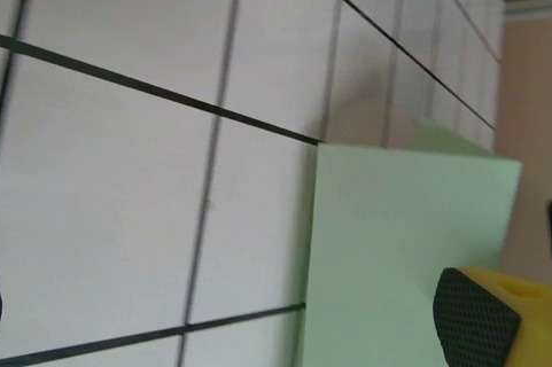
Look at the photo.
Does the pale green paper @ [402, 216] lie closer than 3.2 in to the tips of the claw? No.
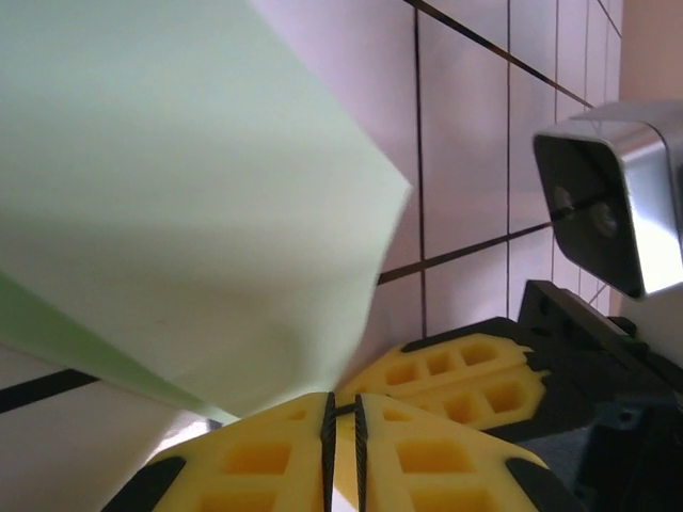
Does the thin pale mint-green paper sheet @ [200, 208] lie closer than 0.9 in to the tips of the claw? No.
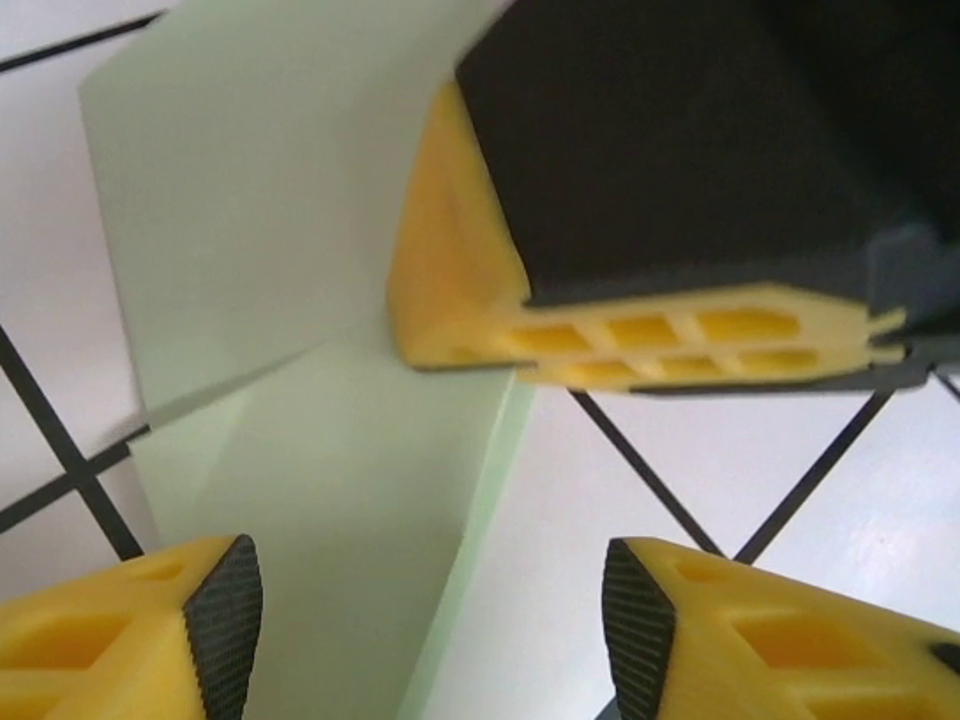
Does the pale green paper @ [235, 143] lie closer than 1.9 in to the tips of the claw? No.
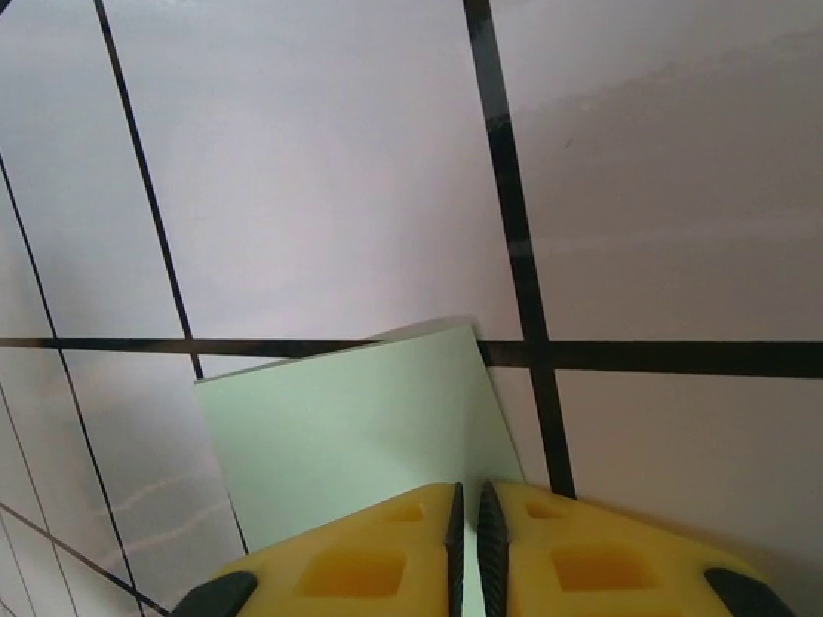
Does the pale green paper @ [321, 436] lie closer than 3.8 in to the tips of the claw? Yes.
